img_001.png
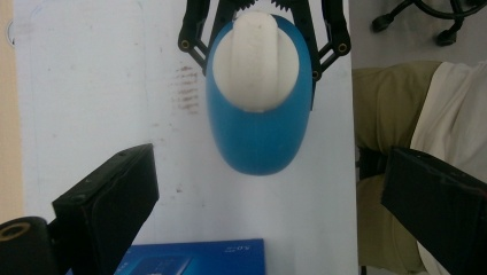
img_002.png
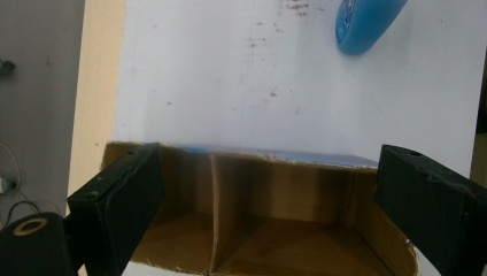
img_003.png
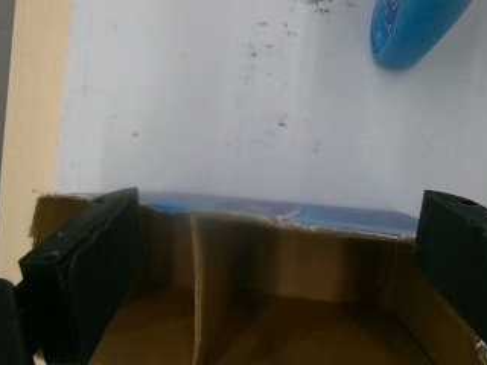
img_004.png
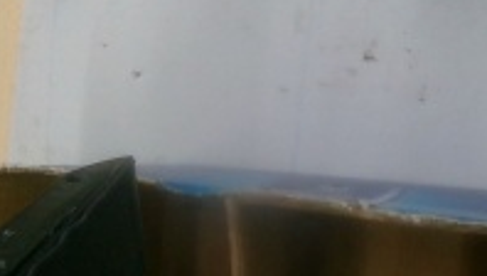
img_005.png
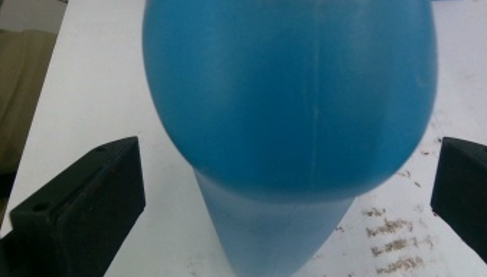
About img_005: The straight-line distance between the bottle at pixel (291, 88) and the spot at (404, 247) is 0.188 metres.
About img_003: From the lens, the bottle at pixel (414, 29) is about 0.230 metres away.
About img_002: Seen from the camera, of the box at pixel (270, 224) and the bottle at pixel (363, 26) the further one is the box.
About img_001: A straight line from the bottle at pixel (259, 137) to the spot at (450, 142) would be 0.409 metres long.
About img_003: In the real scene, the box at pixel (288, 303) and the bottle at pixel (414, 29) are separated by 0.248 metres, point to point.
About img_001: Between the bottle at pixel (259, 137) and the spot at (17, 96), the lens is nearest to the bottle at pixel (259, 137).
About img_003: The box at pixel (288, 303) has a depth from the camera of 0.310 metres.
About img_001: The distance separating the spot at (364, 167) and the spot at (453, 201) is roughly 0.532 metres.
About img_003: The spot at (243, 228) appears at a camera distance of 0.329 metres.
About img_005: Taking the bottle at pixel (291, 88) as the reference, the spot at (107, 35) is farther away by 0.231 metres.
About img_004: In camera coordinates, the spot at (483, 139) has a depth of 0.311 metres.
